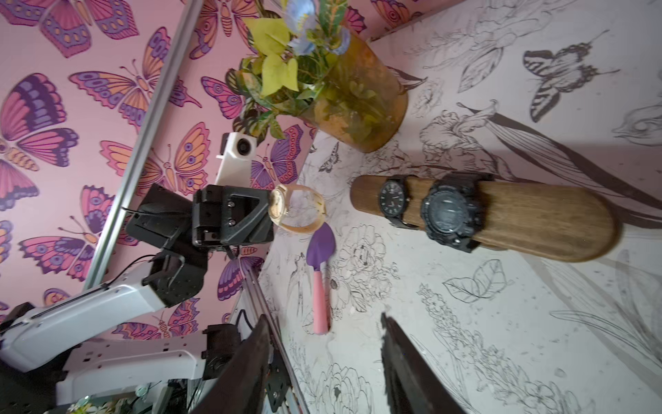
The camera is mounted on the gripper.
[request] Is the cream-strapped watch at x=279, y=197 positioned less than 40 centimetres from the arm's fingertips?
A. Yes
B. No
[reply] A
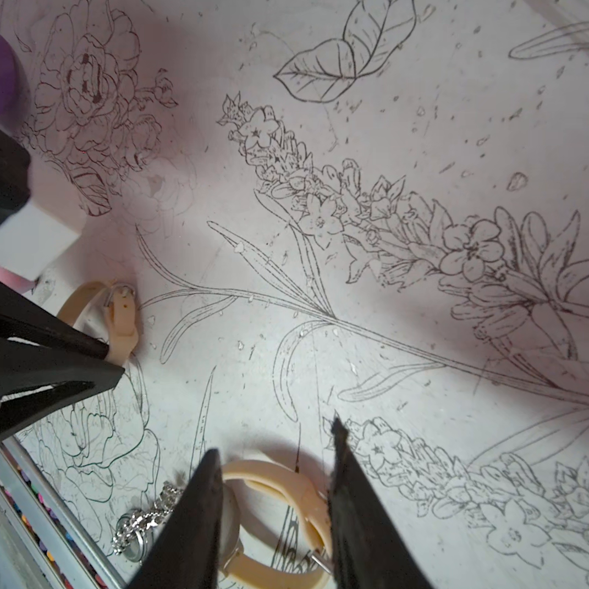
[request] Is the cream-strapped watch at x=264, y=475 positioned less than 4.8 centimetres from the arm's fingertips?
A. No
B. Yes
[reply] A
